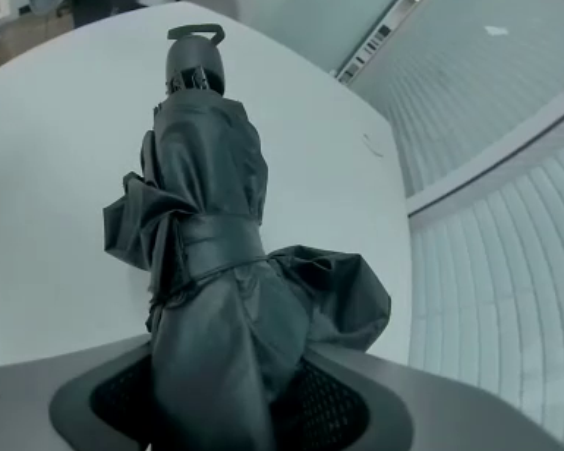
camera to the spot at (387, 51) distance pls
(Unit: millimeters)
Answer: 882 millimeters or so.
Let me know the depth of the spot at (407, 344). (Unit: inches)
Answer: About 9.9 inches.
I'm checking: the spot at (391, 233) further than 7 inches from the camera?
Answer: yes
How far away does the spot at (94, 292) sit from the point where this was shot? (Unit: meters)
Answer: The depth is 0.105 meters.
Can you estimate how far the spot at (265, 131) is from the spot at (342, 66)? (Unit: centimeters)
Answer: I'd say 207.7 centimeters.
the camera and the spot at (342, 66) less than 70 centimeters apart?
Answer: no
